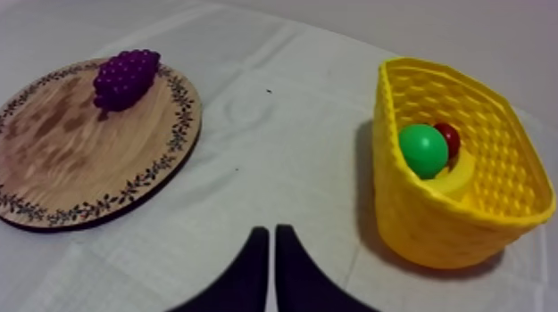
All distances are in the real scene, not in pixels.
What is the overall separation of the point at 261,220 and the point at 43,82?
394 millimetres

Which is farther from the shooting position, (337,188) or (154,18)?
(154,18)

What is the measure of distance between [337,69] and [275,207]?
287mm

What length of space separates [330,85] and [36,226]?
0.42 metres

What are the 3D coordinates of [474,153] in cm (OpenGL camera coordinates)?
(23.9, 0.3, -37.8)

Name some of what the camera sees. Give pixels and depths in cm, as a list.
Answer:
- basket (439, 212): 23.2 cm
- small red fruit (447, 136): 37.0 cm
- green fruit (421, 148): 34.0 cm

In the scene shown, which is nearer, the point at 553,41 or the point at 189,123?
the point at 189,123

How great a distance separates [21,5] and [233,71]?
670mm

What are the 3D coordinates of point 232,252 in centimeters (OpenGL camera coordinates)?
(-4.1, -8.5, -29.5)

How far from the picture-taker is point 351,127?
1.432 feet

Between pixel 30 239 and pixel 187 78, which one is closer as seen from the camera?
pixel 30 239

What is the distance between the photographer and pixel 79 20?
0.59 m

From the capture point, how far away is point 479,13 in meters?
0.51

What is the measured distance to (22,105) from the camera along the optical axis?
0.39 m

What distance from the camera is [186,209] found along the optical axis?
0.32 meters

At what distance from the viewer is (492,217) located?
8.58 inches

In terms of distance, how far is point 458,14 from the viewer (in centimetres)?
52.4

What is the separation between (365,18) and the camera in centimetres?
60.5
